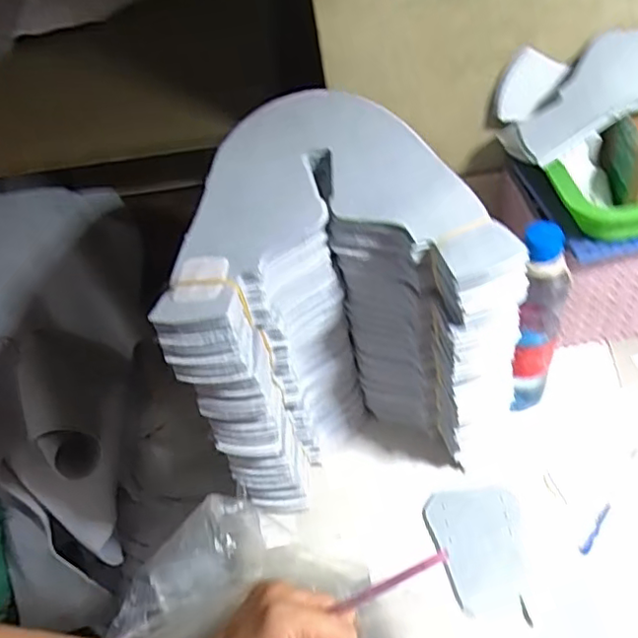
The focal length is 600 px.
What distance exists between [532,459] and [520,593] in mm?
132

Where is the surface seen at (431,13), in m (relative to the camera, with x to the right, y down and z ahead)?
(0.108, -0.289, 0.574)

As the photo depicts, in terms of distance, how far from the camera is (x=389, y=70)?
0.64 meters

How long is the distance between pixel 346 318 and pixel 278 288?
0.11 metres

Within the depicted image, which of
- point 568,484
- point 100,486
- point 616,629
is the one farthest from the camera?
point 100,486

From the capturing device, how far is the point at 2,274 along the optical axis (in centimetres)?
86.6

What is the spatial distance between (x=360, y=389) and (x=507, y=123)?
1.025 ft

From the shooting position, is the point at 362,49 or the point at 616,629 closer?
the point at 616,629

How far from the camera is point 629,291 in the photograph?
0.60 meters

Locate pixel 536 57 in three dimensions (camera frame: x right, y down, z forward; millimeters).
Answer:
(213, -254, 580)

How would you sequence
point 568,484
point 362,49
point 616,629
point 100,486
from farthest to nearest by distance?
point 100,486 → point 362,49 → point 568,484 → point 616,629

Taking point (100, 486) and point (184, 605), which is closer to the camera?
point (184, 605)

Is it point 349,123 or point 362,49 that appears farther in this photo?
point 362,49

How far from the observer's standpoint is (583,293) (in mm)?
582

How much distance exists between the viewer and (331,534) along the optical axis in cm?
56.9

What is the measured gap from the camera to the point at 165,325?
0.41 meters

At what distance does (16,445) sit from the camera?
0.88m

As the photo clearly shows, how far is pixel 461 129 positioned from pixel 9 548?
2.788 ft

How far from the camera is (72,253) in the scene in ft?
2.81

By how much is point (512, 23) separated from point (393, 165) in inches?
8.33

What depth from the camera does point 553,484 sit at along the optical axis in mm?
555

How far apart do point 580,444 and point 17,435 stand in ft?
2.45

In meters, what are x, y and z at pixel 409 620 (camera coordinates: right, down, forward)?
(0.067, 0.221, 0.432)
